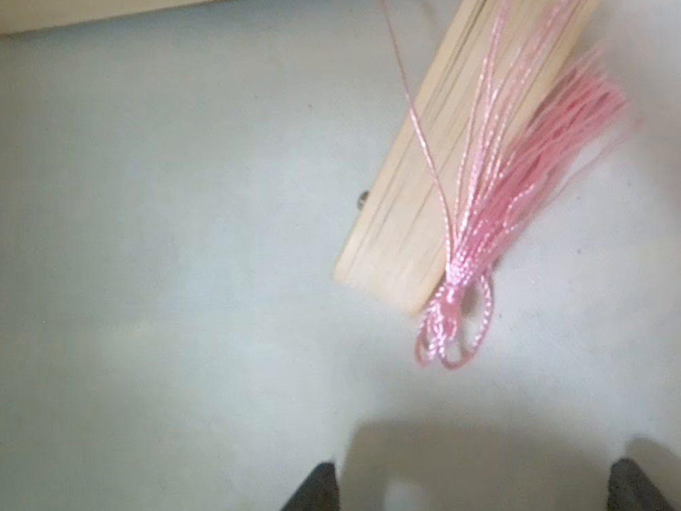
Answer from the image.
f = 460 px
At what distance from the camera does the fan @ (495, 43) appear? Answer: 9.6 cm.
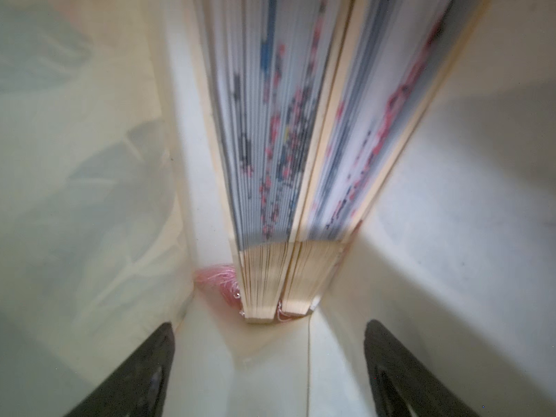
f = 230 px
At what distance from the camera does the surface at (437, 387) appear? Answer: 6.6 cm.
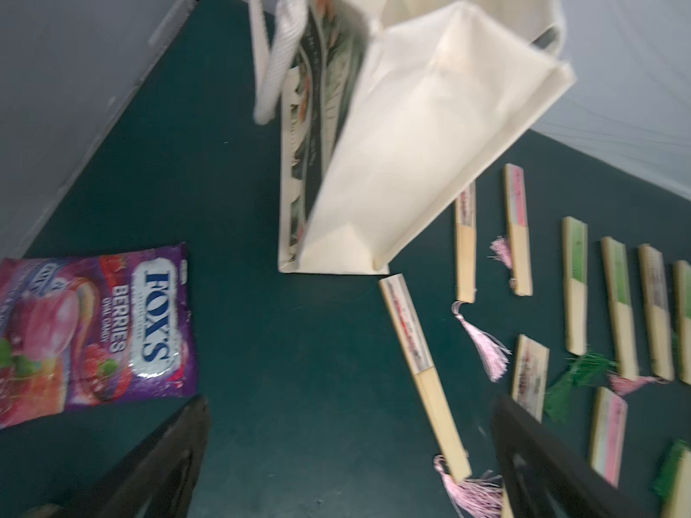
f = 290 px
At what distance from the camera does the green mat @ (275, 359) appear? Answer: 30.0 cm.
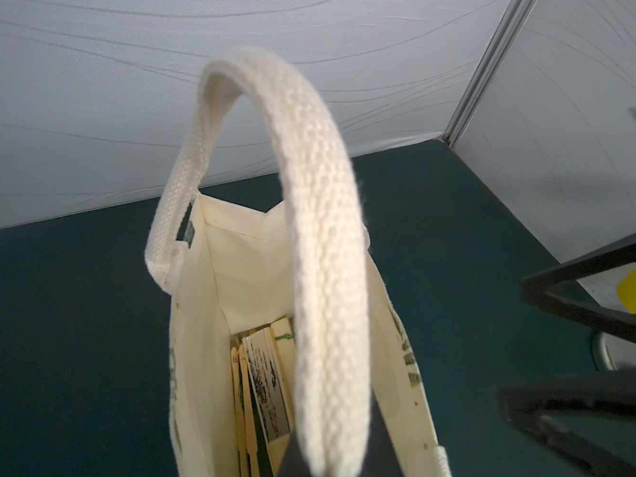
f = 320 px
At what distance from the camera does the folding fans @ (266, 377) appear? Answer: 34.4 cm.
